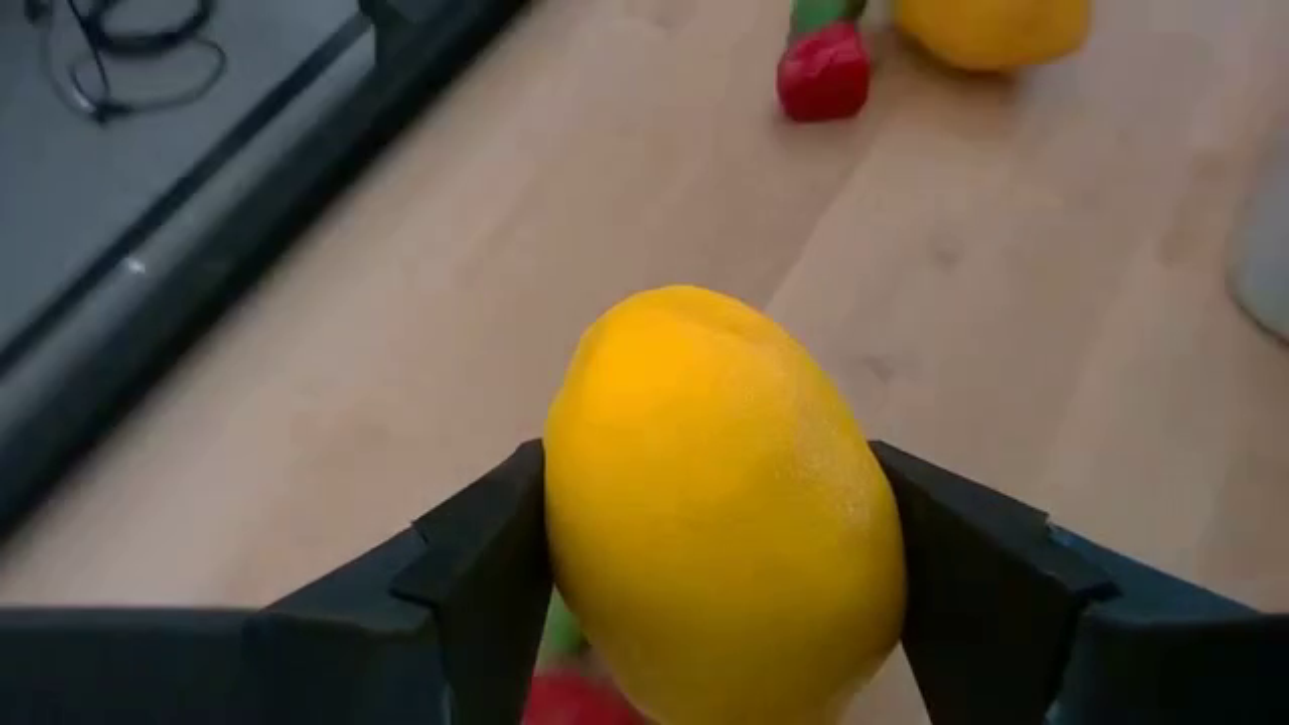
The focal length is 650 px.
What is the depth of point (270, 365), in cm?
22.3
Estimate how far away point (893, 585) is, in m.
0.083
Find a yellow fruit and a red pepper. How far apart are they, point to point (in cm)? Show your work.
Yellow fruit: at (722, 520), depth ≈ 7.7 cm
Red pepper: at (820, 83), depth ≈ 23.2 cm
Gap across the image ≈ 13.1 cm
Depth gap = 23.2 − 7.7 = 15.5 cm
Straight-line distance = √(gap across the image² + depth gap²) = √(13.1² + 15.5²) = 20.3 cm
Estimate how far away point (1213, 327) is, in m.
0.201
